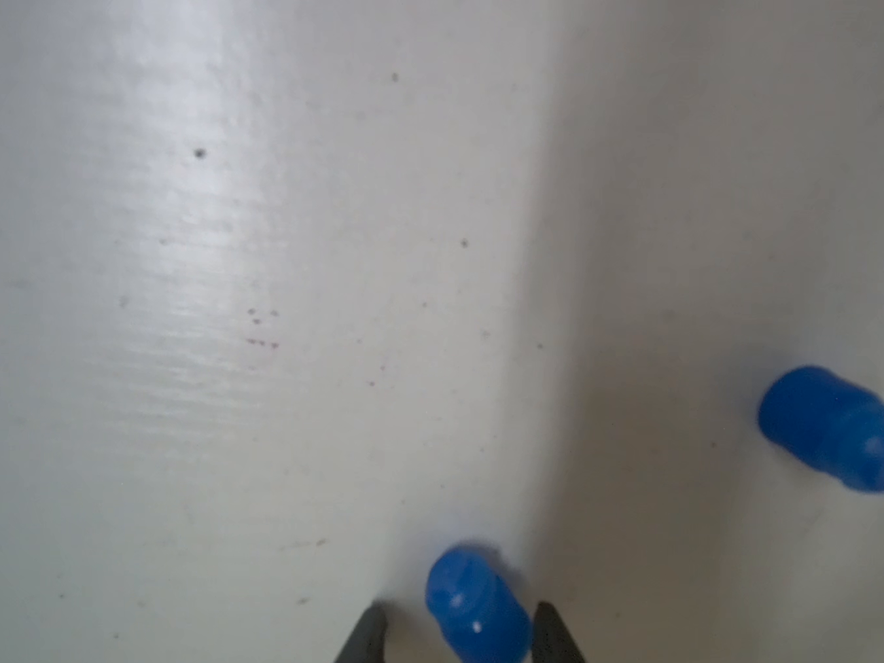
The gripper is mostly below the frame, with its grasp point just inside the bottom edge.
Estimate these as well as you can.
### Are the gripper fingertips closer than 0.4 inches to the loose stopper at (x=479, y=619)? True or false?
false

